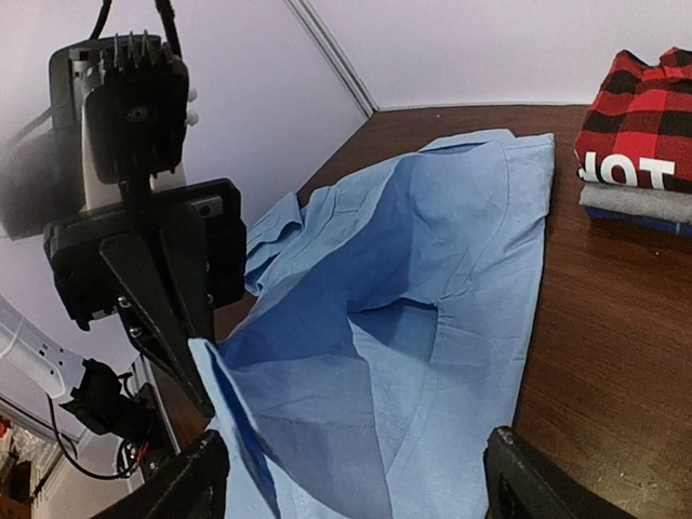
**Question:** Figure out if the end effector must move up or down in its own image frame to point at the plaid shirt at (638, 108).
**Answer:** up

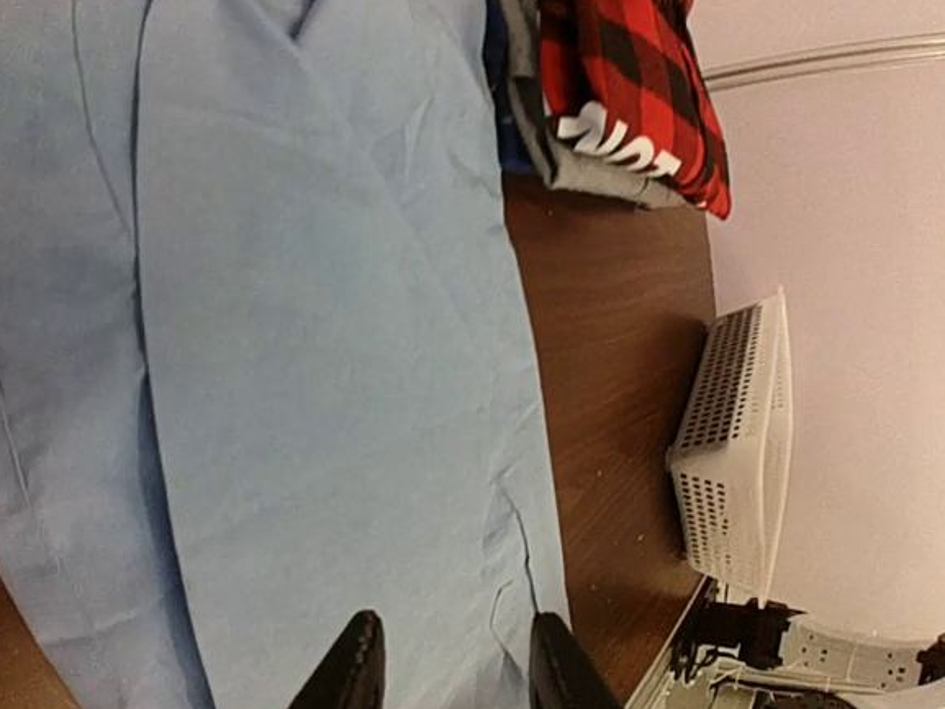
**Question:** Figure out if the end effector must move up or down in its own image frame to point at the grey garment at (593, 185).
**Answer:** up

